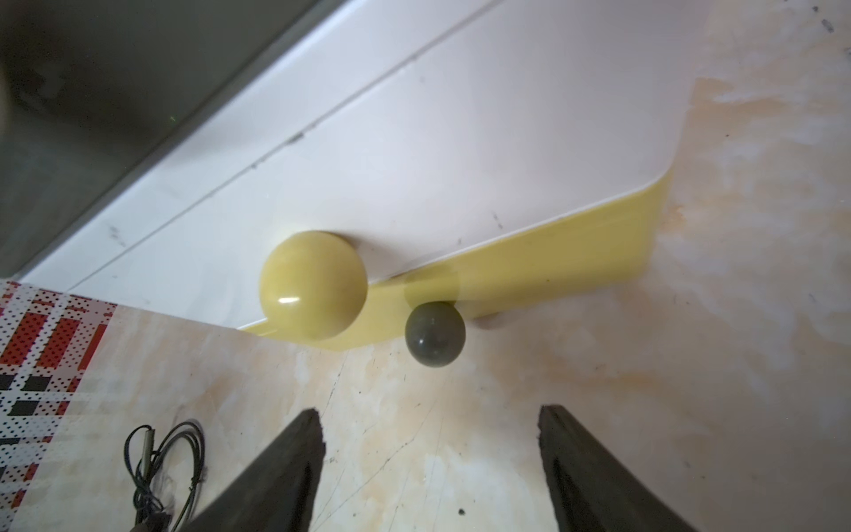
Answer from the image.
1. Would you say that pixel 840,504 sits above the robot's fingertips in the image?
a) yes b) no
b
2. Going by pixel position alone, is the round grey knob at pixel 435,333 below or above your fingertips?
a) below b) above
b
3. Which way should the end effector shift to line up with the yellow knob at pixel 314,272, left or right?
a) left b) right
a
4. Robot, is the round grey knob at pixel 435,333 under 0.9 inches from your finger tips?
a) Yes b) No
b
